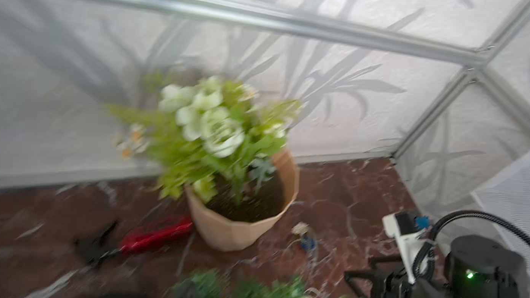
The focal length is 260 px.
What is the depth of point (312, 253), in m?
0.61
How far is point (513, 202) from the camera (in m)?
0.61
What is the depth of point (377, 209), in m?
0.76
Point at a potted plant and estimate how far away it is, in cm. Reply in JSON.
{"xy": [214, 138], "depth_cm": 32.9}
